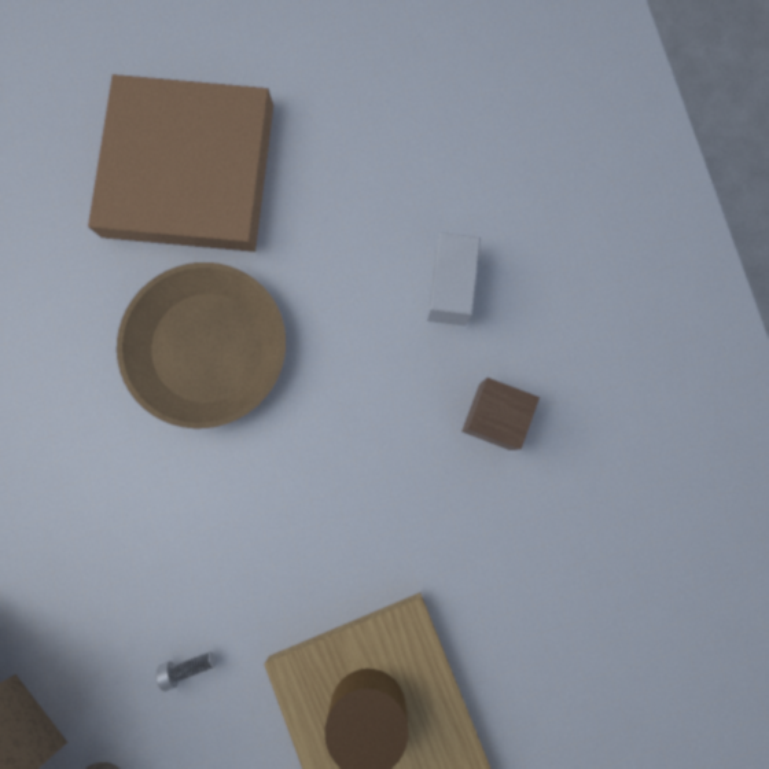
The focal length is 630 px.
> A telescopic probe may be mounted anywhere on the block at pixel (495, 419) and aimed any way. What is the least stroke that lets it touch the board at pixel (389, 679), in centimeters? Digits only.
12
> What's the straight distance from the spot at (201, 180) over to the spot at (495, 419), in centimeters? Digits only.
28
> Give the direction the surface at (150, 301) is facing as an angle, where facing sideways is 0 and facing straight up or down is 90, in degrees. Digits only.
46
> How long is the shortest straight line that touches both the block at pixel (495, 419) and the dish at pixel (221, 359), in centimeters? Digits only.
14
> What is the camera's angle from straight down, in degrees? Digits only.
7
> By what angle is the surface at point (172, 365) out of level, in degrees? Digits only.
0
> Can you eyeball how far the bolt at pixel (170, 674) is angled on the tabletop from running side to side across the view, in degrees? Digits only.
20
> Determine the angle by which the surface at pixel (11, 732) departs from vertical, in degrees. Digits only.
0
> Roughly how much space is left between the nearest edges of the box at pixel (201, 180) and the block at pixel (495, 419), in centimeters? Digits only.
20
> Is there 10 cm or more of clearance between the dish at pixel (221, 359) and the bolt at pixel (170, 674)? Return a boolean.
True
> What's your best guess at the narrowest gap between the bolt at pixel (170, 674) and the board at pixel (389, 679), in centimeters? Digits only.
4
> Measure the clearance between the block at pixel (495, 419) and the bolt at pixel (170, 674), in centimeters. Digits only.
24
